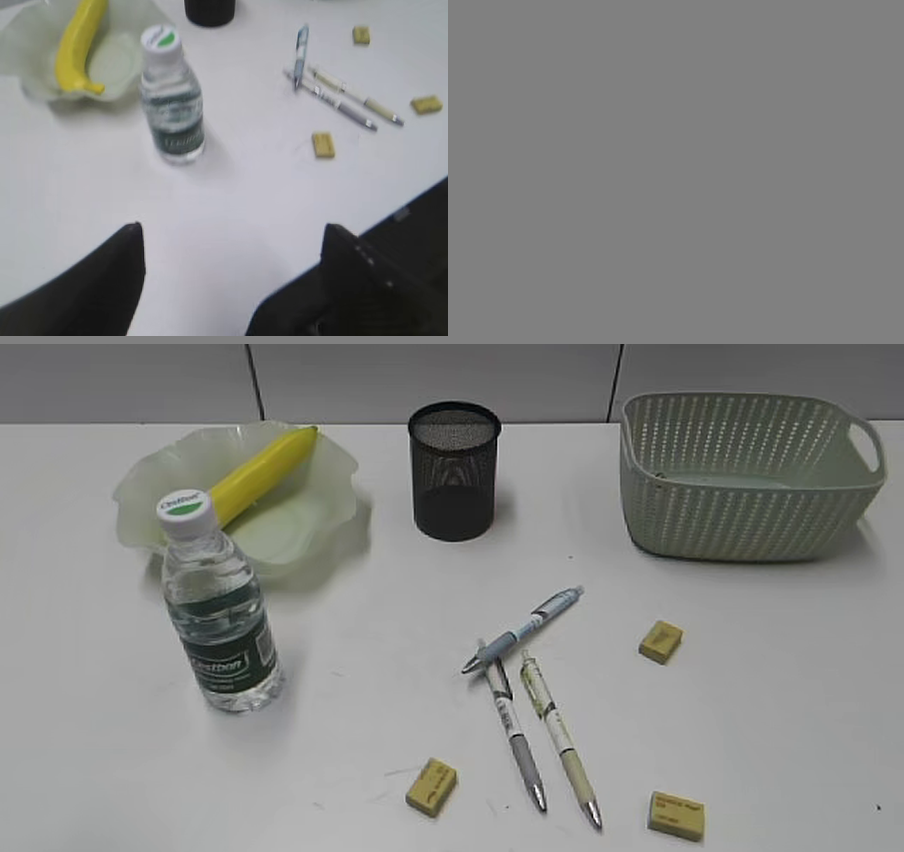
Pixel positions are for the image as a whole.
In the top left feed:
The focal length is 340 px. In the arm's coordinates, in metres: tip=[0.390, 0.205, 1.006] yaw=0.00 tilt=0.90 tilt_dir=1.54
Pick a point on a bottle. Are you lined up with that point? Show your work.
Bottle: at (172, 105)
Where the gripper would land, going straight down: (216, 317)
Gap right in the picture ≈ -0.045 m
Gap up in the picture ≈ 0.158 m
Picture right, in the arm's axes = (cos(yaw), sin(yaw)) = (cos(0.00), sin(0.00)) = (1.000, 0.000)
Picture up, in the arm's axes = (-sin(yaw), cos(yaw)) = (0.000, 1.000)
Move = gap right · picture right + gap up · picture up = -0.045 · (1.000, 0.000) + 0.158 · (0.000, 1.000) = (-0.045, 0.158) m
Target = tip + move = (0.390, 0.205) + (-0.045, 0.158) = (0.345, 0.363) m
Length of the move = √((-0.045)² + 0.158²) = 0.164 m
Lined up (within 0.02 m)? 0.164 ≥ 0.02, so no
